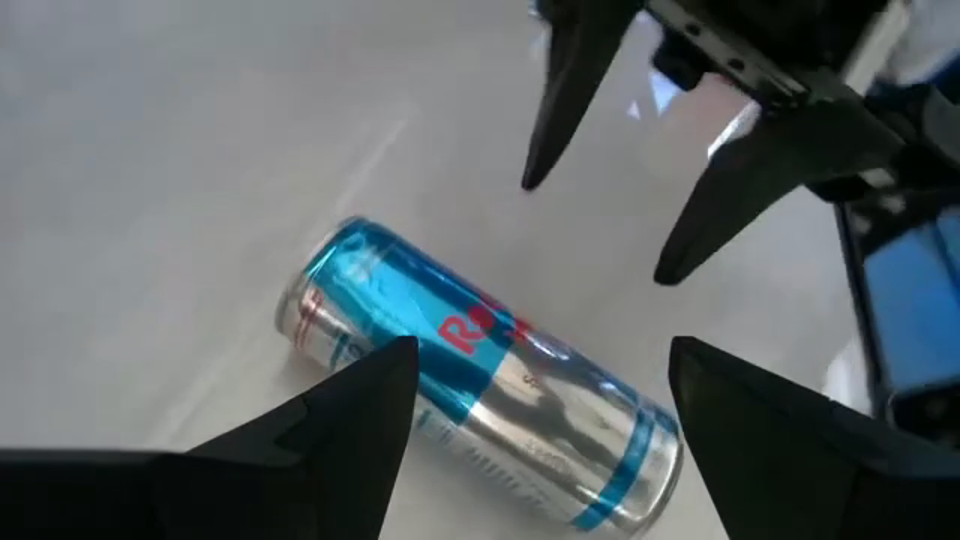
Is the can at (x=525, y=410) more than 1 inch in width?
yep
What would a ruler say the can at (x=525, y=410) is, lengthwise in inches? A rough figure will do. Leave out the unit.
5
